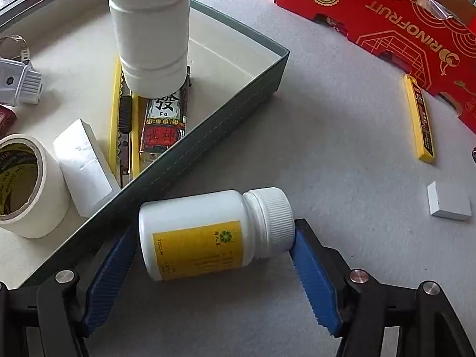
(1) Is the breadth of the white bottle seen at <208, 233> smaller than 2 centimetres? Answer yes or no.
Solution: no
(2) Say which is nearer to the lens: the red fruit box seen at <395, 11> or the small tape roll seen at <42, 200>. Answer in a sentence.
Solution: Comparing how far the red fruit box seen at <395, 11> and the small tape roll seen at <42, 200> are from the camera, the nearer is the small tape roll.
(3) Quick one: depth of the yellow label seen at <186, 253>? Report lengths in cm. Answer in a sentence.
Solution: Measured from the camera, the yellow label seen at <186, 253> is 9.4 centimetres away.
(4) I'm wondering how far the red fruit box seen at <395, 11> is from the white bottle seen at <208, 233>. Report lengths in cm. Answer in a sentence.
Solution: A string stretched from the white bottle seen at <208, 233> to the red fruit box seen at <395, 11> would measure 24.3 centimetres.
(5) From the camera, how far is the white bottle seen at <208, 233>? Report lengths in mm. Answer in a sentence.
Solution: From the viewpoint of this photo, the white bottle seen at <208, 233> is 96 millimetres away.
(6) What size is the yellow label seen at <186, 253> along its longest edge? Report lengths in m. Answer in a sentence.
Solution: Based on the photo, the length of the yellow label seen at <186, 253> is estimated at 0.033 metres.
